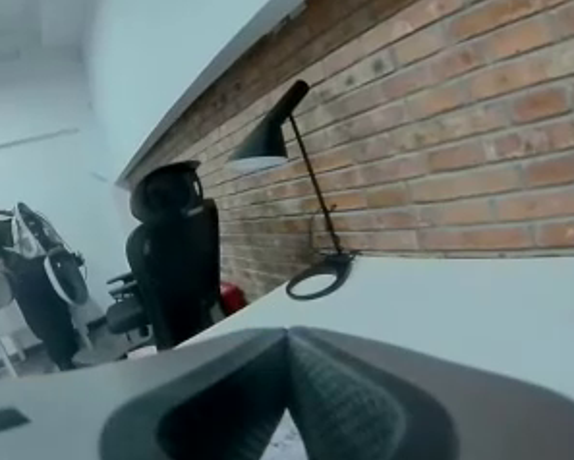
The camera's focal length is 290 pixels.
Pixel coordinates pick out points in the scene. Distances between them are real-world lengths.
measured distance point (111, 339) to point (178, 176) - 250.8 cm
sensor-to-point (464, 103) distance - 46.9 cm
point (111, 339) observed depth - 258.0 cm
camera depth of point (281, 275) - 115.8 cm
point (178, 176)/point (37, 159) closer to camera - Point (178, 176)
lens-to-point (254, 134) distance - 61.2 cm
depth to point (259, 244) - 119.5 cm
